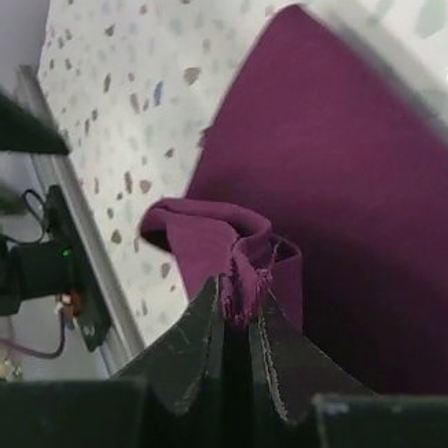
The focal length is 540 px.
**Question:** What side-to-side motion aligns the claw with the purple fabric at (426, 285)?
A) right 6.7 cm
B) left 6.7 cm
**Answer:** A

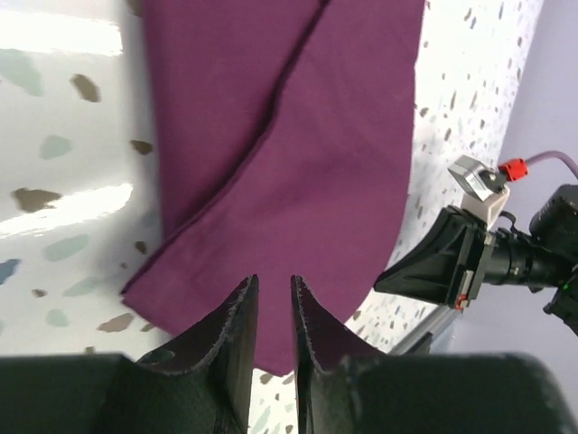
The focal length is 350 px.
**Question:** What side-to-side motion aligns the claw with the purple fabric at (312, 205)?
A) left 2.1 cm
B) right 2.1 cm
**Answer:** B

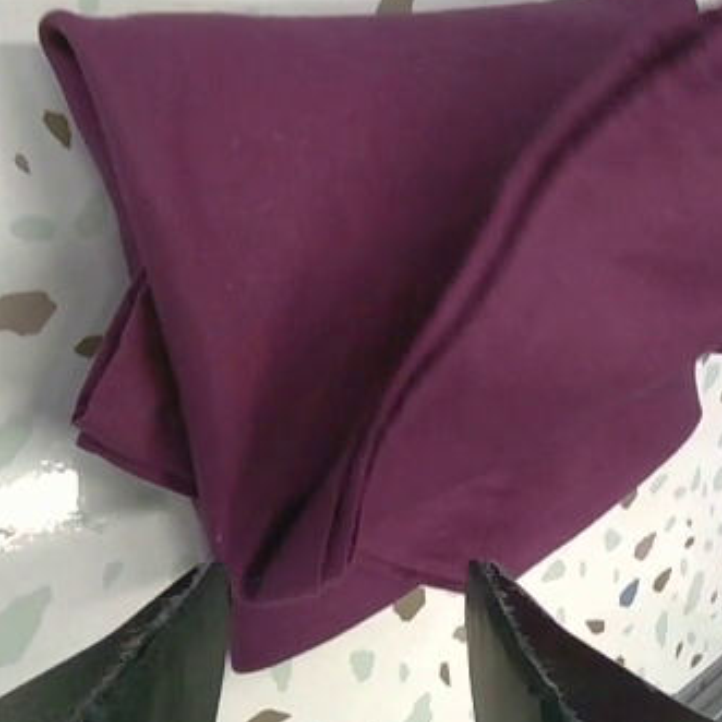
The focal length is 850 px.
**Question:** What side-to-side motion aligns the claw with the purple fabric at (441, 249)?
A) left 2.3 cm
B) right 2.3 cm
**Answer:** B

